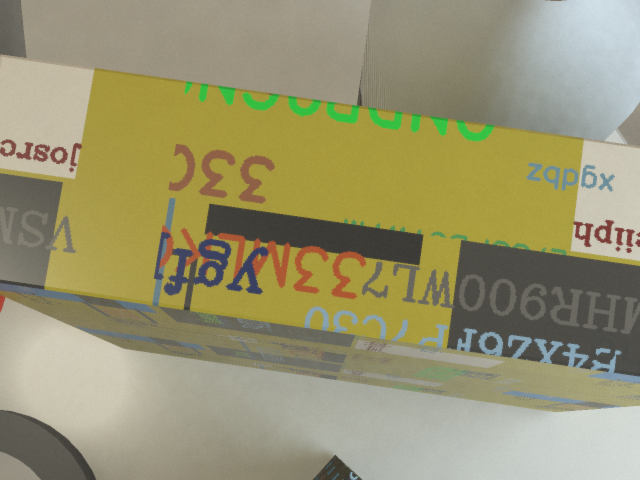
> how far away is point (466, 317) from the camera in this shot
32.5 cm
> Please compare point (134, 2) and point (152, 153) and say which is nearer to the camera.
point (152, 153)
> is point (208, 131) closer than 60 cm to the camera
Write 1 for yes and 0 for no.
1
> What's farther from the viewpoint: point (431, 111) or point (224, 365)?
point (224, 365)
